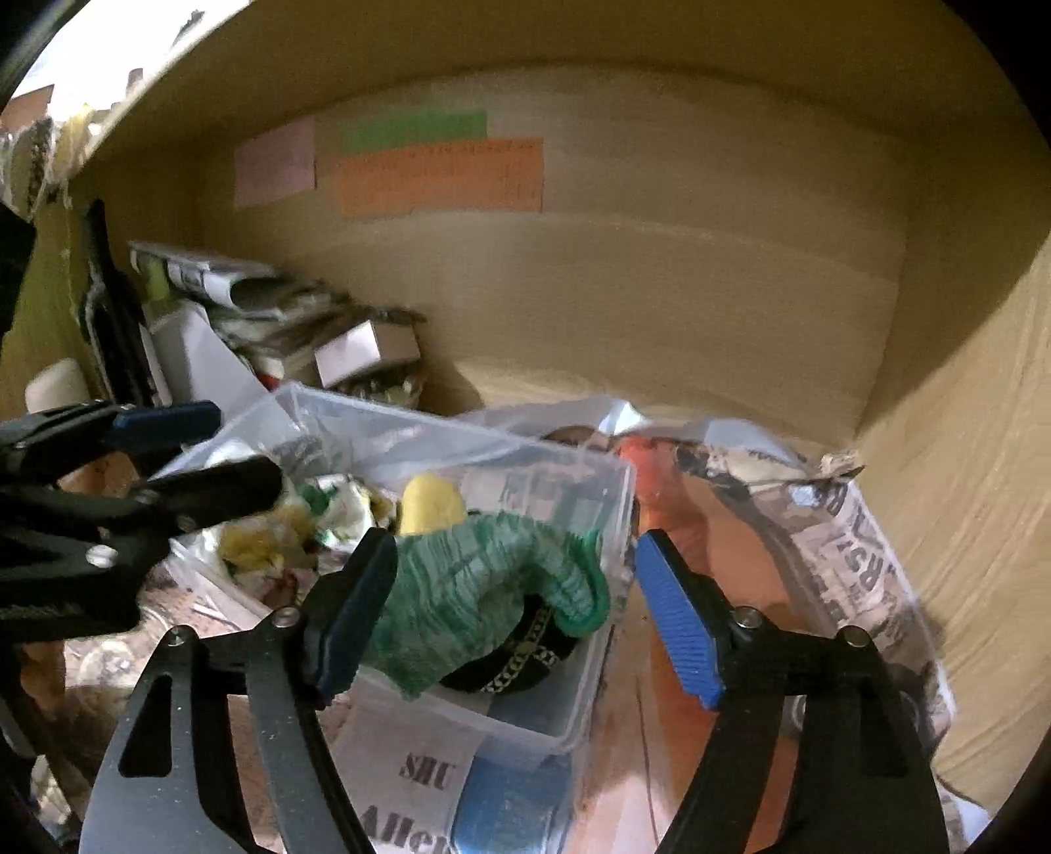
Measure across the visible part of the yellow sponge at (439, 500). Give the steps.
Physical size ≈ 3.1 cm
Endpoints: (401, 505), (462, 498)
Size in pixels = √((462 − 401)² + (505 − 498)²) = 61 px
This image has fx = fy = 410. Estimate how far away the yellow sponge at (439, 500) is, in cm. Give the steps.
Distance = focal length × physical size ÷ size in pixels = 410 × 3.1 ÷ 61 = 20.8 cm
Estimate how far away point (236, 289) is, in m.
0.267
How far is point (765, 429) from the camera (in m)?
0.309
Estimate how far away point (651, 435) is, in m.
0.349
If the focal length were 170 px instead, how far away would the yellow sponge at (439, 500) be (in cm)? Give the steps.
Distance = focal length × physical size ÷ size in pixels = 170 × 3.1 ÷ 61 = 8.6 cm
